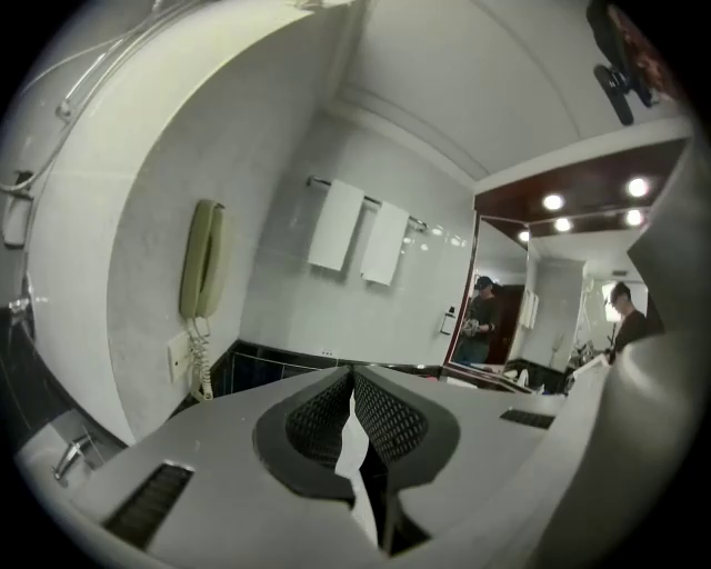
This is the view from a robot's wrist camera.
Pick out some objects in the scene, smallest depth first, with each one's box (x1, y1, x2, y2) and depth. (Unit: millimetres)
- green wall telephone: [180, 200, 229, 401]; 240 mm
- white towel: [308, 180, 364, 271]; 624 mm
- white towel: [361, 202, 409, 286]; 682 mm

